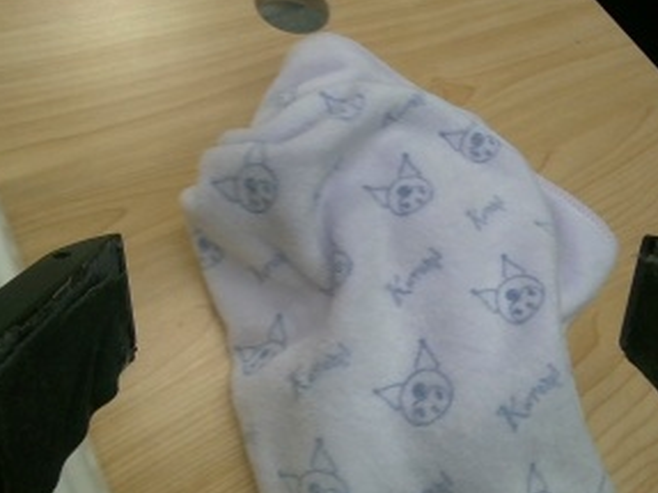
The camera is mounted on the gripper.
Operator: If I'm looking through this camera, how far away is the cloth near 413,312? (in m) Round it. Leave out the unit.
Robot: 0.19
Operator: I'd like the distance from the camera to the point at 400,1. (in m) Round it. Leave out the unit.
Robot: 0.35
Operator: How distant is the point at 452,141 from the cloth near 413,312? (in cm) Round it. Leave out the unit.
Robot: 9
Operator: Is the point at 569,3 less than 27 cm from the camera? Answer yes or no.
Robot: No
